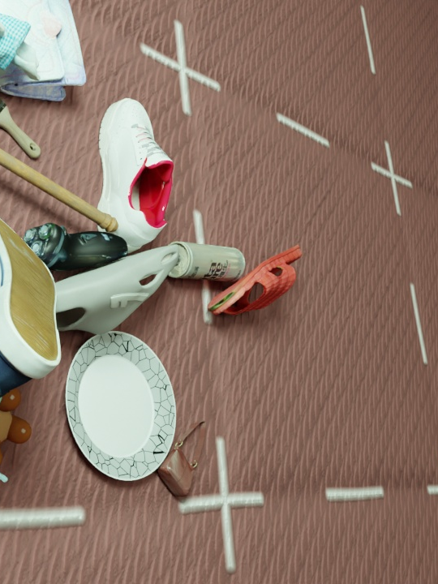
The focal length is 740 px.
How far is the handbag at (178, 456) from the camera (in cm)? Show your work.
Edge pixels: (201, 421), (177, 498)
Real size parallel to the image plane ≈ 11.0 cm
Size in the image = √((201 - 177)² + (498 - 421)²) = 81 px
Distance from the camera = focal length · real size / size in the image = 740 · 11.0 / 81 = 100.5 cm
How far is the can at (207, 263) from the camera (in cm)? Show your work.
Edge pixels: (173, 266), (244, 271)
Real size parallel to the image plane ≈ 10.6 cm
Size in the image = √((244 - 173)² + (271 - 266)²) = 71 px
Distance from the camera = focal length · real size / size in the image = 740 · 10.6 / 71 = 110.5 cm
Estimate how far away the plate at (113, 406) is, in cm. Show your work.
Edge pixels: (120, 331), (120, 480)
Real size parallel to the image plane ≈ 19.1 cm
Size in the image = 480 - 331 = 149 px
Distance from the camera = focal length · real size / size in the image = 740 · 19.1 / 149 = 94.9 cm
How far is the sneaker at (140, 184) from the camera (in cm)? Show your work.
Edge pixels: (131, 98), (131, 252)
Real size parallel to the image plane ≈ 21.4 cm
Size in the image = 252 - 98 = 154 px
Distance from the camera = focal length · real size / size in the image = 740 · 21.4 / 154 = 102.8 cm
